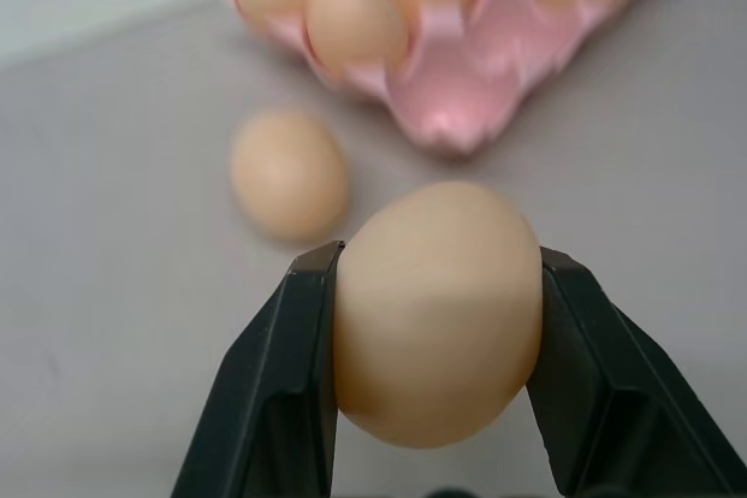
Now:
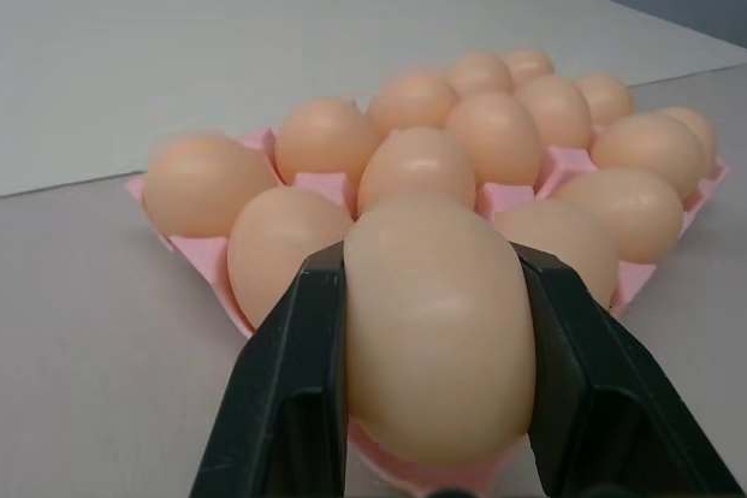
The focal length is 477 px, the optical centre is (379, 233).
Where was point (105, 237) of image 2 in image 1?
[202, 34]
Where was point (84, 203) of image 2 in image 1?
[176, 12]
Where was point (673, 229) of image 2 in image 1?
out of view
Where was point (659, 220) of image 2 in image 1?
out of view
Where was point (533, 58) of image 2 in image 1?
out of view
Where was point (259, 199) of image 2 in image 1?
out of view
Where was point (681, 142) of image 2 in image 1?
out of view
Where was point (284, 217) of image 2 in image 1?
out of view
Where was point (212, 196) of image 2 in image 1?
out of view
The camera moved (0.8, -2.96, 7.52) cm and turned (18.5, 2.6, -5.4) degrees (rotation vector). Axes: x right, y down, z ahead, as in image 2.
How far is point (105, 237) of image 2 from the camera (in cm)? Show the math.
In image 1: (202, 34)
Lens distortion: small
Without the rotation = (202, 34) rotated by (-18.5, -2.6, 5.4) degrees = (204, 181)
Disparity in x = 204 - 105 = 99 px
Pixels from centre = 204 - 379 = -175 px
Depth = (focal length * move right - pixels from centre * move ahead) / disparity = (477 * 0.8 - (-175) * 7.52) / 99 = (381.6 - (-1316)) / 99 = 1697.6 / 99 = 17.1 cm
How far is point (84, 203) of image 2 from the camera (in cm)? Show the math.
In image 1: (176, 12)
Lens distortion: small
Without the rotation = (176, 12) rotated by (-18.5, -2.6, 5.4) degrees = (184, 160)
Disparity in x = 184 - 84 = 100 px
Pixels from centre = 184 - 379 = -195 px
Depth = (focal length * move right - pixels from centre * move ahead) / disparity = (477 * 0.8 - (-195) * 7.52) / 100 = (381.6 - (-1466.4)) / 100 = 1848 / 100 = 18.5 cm
